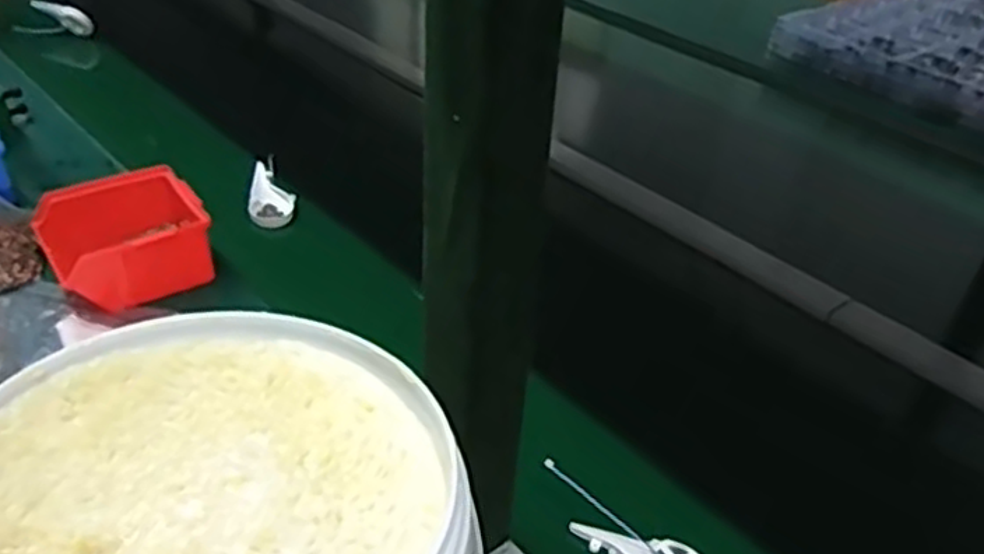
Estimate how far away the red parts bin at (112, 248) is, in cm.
79.0
